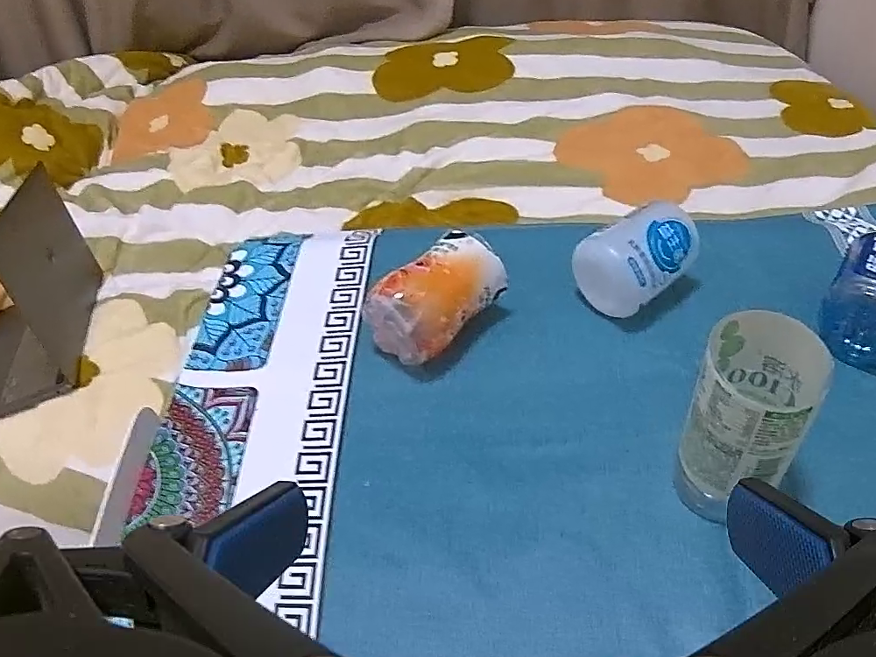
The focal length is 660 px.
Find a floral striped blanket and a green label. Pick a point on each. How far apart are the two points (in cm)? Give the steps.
Floral striped blanket: at (443, 124), depth ≈ 97.3 cm
Green label: at (750, 422), depth ≈ 27.1 cm
Offset in the image plane ≈ 42.7 cm
Depth offset = 97.3 - 27.1 = 70.2 cm
Total distance = √(offset in the image plane² + depth offset²) = √(42.7² + 70.2²) = 82.2 cm
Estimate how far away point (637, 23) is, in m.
1.283
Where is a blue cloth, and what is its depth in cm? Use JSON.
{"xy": [531, 431], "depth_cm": 37.9}
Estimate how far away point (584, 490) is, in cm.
35.1
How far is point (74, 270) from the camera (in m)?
0.713
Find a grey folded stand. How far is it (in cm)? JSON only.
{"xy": [36, 300], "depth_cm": 58.3}
